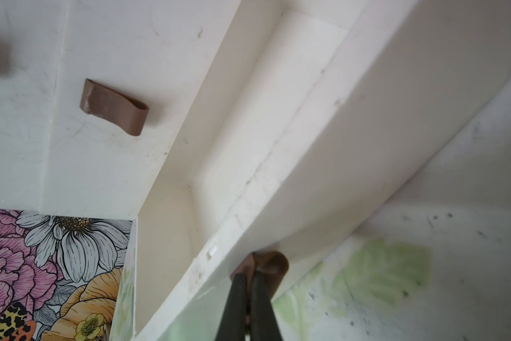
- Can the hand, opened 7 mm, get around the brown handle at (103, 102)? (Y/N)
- N.
